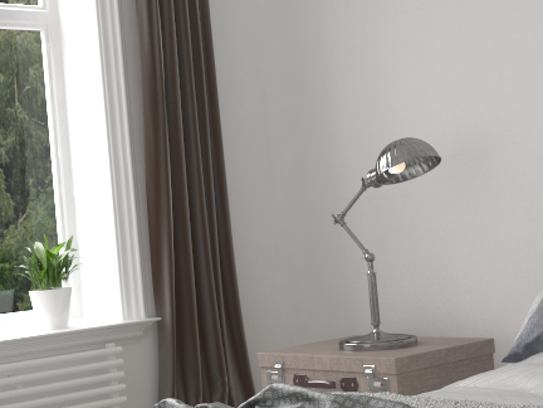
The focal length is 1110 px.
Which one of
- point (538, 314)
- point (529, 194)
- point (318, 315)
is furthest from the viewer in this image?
point (318, 315)

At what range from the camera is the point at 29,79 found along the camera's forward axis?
15.1 ft

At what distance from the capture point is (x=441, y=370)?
3701 mm

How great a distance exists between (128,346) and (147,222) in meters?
0.51

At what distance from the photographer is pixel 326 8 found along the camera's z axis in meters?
4.67

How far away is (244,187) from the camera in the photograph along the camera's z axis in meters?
4.88

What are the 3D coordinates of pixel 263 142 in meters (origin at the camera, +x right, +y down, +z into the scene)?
(-0.04, -0.27, 4.97)

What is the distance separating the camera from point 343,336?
15.4 feet

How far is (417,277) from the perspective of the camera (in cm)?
439

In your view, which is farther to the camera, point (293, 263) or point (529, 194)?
point (293, 263)

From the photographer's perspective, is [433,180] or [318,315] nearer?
[433,180]

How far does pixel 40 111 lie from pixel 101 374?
3.83ft

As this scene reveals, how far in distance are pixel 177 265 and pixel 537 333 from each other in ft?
5.61

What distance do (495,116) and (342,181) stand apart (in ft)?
2.60

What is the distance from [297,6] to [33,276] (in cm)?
161

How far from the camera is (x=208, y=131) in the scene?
15.1 ft

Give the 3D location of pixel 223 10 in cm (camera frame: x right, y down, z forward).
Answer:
(-21, -84, 487)

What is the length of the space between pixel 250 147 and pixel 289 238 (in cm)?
43

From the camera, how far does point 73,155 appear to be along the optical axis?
463cm

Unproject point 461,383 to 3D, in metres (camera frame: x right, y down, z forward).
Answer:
(0.52, 0.49, 3.12)

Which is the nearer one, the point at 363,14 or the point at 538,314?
the point at 538,314

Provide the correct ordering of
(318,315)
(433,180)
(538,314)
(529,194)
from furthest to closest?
(318,315)
(433,180)
(529,194)
(538,314)

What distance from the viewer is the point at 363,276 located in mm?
4596
